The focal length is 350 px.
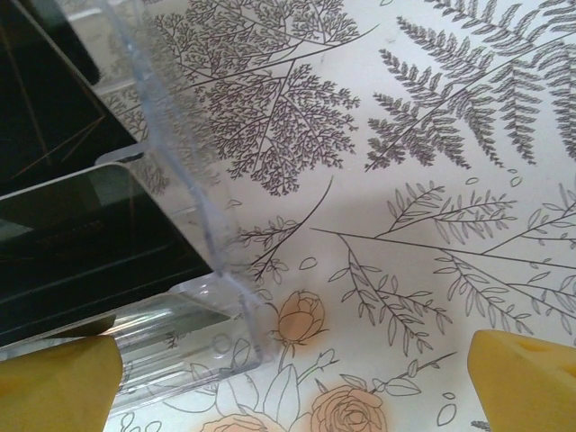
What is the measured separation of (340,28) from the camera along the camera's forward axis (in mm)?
152

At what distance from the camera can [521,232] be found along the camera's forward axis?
0.432 feet

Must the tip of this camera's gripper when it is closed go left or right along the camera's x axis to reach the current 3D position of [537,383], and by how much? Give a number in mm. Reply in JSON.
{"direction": "right", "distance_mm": 48}

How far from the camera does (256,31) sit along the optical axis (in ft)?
0.505

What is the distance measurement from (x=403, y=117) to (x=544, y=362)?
3.96 inches

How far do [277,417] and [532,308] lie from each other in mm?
99

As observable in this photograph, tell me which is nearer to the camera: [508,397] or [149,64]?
[508,397]

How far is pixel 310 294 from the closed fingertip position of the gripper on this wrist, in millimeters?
38

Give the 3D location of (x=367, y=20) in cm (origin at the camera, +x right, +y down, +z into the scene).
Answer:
(3.4, -8.6, 15.3)

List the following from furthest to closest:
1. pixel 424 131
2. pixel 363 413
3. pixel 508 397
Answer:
pixel 424 131
pixel 363 413
pixel 508 397

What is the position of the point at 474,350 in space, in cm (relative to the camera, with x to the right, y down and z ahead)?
(4.8, 3.5, 9.1)

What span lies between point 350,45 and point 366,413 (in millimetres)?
145

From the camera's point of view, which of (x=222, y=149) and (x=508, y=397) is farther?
(x=222, y=149)

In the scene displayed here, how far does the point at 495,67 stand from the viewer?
146mm

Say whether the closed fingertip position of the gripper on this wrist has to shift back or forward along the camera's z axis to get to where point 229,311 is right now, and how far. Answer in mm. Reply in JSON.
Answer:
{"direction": "forward", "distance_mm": 34}

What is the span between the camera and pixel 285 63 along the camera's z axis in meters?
0.150

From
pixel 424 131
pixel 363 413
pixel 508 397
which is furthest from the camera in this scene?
pixel 424 131

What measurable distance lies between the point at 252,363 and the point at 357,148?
0.091 meters

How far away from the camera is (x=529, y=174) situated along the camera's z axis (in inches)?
5.35

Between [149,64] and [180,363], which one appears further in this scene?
[149,64]

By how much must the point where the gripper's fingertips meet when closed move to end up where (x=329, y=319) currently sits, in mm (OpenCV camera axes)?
(13, 2, 35)

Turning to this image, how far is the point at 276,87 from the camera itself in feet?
0.485

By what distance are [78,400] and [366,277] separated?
94 millimetres

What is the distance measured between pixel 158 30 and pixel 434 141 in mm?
129

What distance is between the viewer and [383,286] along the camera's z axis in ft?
0.426

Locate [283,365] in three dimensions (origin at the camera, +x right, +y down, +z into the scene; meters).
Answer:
(-0.002, 0.054, 0.126)

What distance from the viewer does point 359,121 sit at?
0.143 meters
